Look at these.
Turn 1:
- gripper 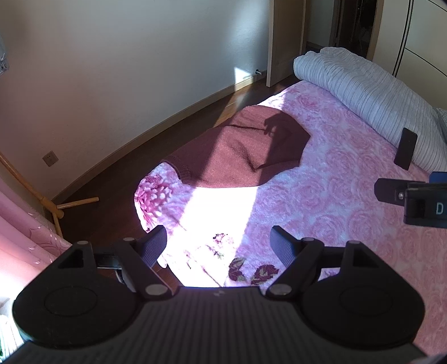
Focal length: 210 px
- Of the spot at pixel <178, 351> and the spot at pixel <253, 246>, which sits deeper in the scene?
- The spot at pixel <253, 246>.
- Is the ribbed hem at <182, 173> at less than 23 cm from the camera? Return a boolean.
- False
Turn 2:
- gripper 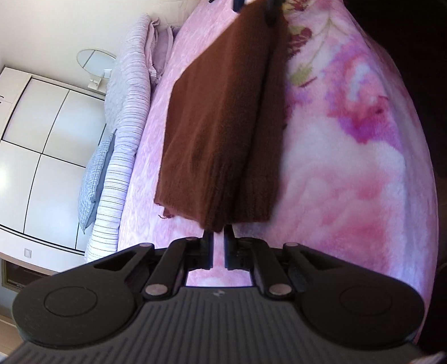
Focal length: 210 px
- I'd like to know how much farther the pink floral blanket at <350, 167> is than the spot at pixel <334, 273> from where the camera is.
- 4.5 cm.
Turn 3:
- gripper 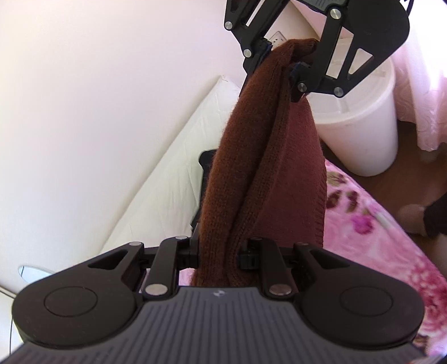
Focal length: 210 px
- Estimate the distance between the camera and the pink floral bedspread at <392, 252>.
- 36.3 cm.
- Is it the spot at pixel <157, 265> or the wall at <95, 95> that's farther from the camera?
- The wall at <95, 95>.
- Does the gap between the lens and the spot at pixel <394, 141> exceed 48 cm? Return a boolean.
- True
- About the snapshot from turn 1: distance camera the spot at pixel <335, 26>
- 203.7 cm.
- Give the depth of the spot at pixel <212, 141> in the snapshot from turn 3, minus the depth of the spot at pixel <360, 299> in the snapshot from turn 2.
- 72.8 cm.
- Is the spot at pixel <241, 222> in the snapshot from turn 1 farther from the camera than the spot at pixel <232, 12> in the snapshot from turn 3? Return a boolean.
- True
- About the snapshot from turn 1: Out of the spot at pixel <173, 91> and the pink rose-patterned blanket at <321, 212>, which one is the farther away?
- The spot at pixel <173, 91>.
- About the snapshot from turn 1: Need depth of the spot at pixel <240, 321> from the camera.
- 4.8 cm.
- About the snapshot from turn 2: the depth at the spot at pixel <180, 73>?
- 61.0 cm.
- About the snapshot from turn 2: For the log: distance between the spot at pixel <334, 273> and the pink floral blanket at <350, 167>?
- 7.0 cm.
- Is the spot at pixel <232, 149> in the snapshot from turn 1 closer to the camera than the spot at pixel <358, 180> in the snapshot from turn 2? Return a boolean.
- False
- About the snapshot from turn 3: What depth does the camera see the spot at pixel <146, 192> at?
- 84.3 cm.
